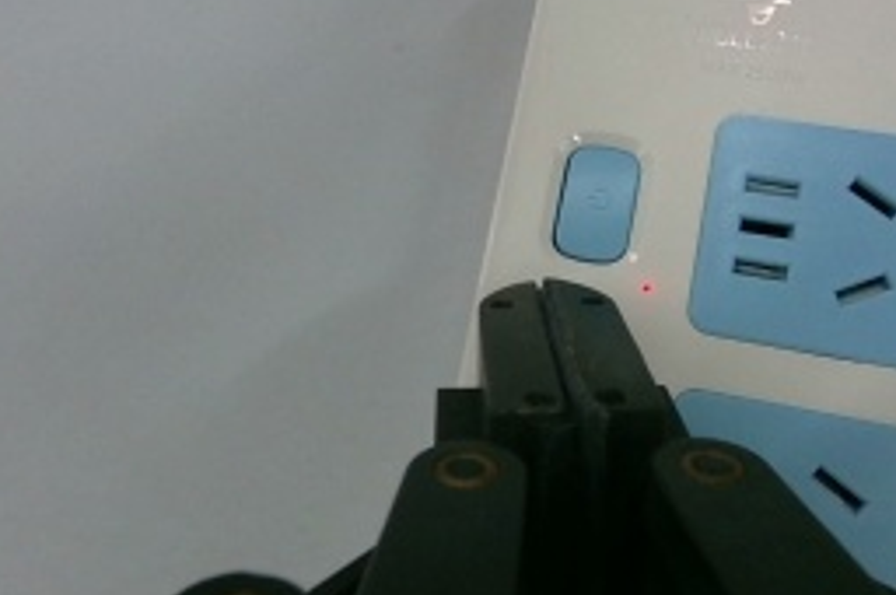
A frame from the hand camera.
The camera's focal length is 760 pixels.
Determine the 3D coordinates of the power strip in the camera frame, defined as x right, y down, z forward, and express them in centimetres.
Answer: 4.0, -1.8, 11.4
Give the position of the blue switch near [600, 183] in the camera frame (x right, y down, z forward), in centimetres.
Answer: 1.9, -1.7, 11.7
